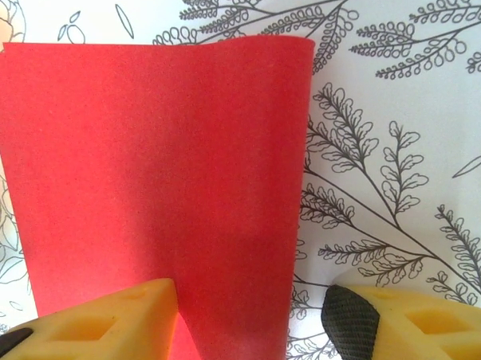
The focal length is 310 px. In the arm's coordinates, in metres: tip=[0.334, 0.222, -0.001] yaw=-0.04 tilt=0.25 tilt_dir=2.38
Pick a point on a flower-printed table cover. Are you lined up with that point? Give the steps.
Flower-printed table cover: pixel (407, 196)
Spot straight below the gripper: (261, 291)
Error right in the image ≈ 0.038 m
Error up in the image ≈ 0.033 m
Image right, in the arm's axes = (cos(yaw), sin(yaw)) = (cos(-0.04), sin(-0.04)) = (0.999, -0.040)
Image up, in the arm's axes = (-sin(yaw), cos(yaw)) = (0.040, 0.999)
Move = error right × image right + error up × image up = 0.038 × (0.999, -0.040) + 0.033 × (0.040, 0.999) = (0.039, 0.031) m
Goal = tip + move = (0.334, 0.222) + (0.039, 0.031) = (0.373, 0.253) m
Length of the move = √(0.039² + 0.031²) = 0.050 m
Lined up (within 0.02 m)? 0.050 ≥ 0.02, so no
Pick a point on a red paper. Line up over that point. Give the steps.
Red paper: pixel (153, 158)
Spot straight below the gripper: (261, 291)
Error right in the image ≈ -0.028 m
Error up in the image ≈ 0.041 m
Image right, in the arm's axes = (cos(yaw), sin(yaw)) = (cos(-0.04), sin(-0.04)) = (0.999, -0.040)
Image up, in the arm's axes = (-sin(yaw), cos(yaw)) = (0.040, 0.999)
Move = error right × image right + error up × image up = -0.028 × (0.999, -0.040) + 0.041 × (0.040, 0.999) = (-0.026, 0.042) m
Goal = tip + move = (0.334, 0.222) + (-0.026, 0.042) = (0.308, 0.264) m
Length of the move = √((-0.026)² + 0.042²) = 0.049 m
Lined up already (within 0.02 m)? 0.049 ≥ 0.02, so no
